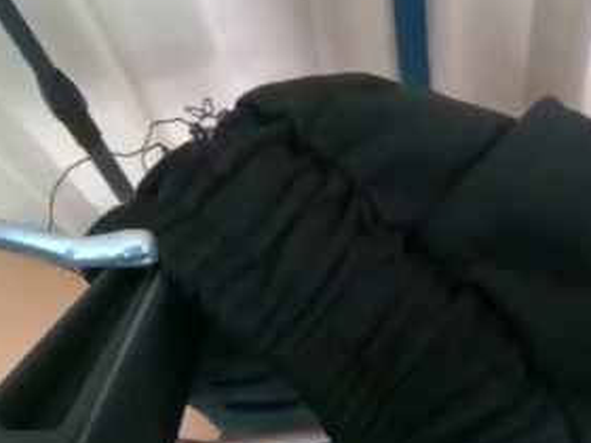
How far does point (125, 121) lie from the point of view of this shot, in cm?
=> 106.3
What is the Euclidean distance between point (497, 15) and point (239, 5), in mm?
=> 302
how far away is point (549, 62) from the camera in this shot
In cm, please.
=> 73.8
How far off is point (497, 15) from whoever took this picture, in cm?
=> 70.0
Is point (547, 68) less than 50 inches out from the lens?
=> Yes
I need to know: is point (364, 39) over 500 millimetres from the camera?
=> Yes
